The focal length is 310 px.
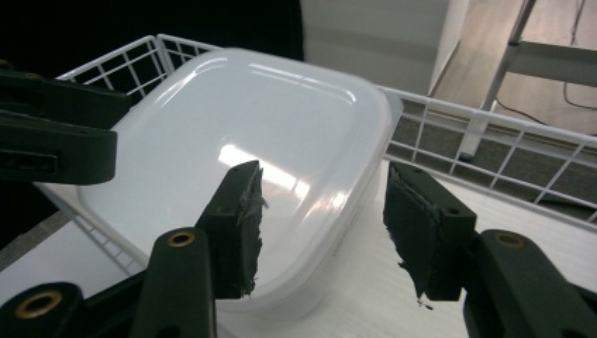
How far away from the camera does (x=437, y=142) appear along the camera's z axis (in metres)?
1.548

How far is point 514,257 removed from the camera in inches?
2.42

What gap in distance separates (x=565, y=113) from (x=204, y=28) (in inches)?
71.52

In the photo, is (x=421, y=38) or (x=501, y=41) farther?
(x=501, y=41)

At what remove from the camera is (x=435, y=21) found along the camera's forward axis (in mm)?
1321

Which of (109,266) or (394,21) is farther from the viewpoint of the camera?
(394,21)

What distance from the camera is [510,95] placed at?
1.677m

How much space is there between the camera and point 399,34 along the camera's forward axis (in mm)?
1438

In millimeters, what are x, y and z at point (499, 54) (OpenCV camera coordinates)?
(1295, -737, 1955)

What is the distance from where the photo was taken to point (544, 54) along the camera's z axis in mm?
1272

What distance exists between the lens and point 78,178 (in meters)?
0.121

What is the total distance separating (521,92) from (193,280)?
2111 millimetres

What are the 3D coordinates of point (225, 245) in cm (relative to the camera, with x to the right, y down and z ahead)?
(-1.6, 1.7, 6.9)

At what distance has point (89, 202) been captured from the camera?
0.684 ft

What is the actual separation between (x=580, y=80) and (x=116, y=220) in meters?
1.687

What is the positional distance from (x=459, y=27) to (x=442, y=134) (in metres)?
0.762

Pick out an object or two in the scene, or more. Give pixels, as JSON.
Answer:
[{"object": "container", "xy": [247, 148]}]

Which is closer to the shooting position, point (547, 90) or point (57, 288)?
point (57, 288)
